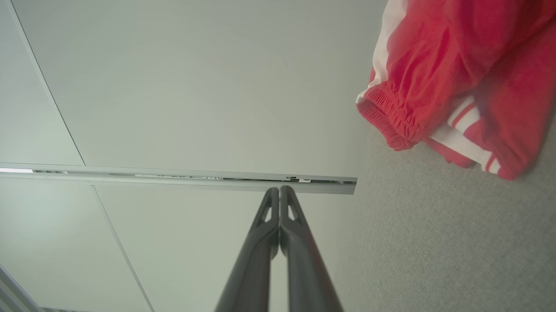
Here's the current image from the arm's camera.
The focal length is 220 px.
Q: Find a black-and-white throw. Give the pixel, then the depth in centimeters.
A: can't see any black-and-white throw
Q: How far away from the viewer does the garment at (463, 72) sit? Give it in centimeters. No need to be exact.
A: 13
